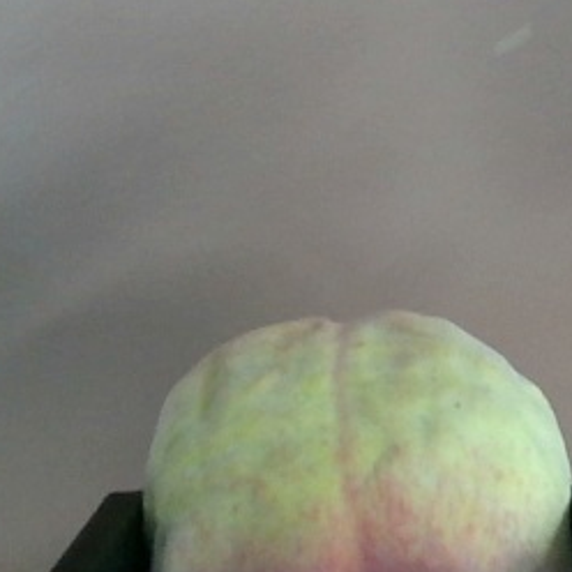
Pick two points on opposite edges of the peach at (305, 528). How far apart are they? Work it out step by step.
Physical size ≈ 6.3 cm
Opposite edges: (153, 532), (566, 523)
Size in pixels = √((566 − 153)² + (532 − 523)²) = 413 px
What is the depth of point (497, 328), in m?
0.341
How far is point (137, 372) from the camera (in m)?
0.327
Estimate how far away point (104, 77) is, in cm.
28.9
